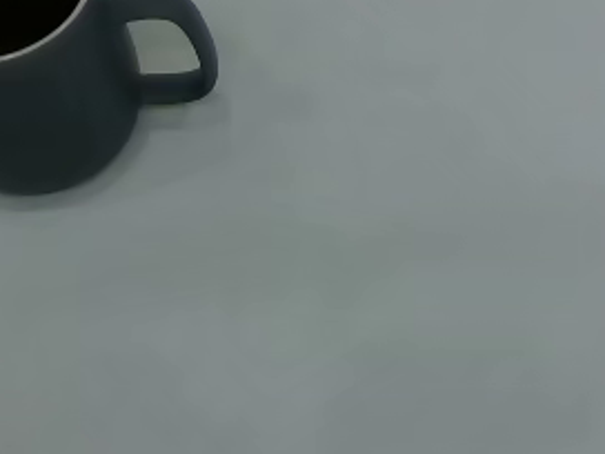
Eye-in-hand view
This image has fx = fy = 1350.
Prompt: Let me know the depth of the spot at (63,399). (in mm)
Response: Approx. 519 mm

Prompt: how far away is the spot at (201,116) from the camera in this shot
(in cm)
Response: Approx. 59.2 cm

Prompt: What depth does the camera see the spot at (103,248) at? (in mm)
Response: Approx. 556 mm

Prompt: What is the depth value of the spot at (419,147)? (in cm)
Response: Approx. 58.2 cm

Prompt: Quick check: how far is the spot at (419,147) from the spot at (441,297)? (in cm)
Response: Approx. 7.3 cm

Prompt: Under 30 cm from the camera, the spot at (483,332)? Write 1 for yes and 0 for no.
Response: 0

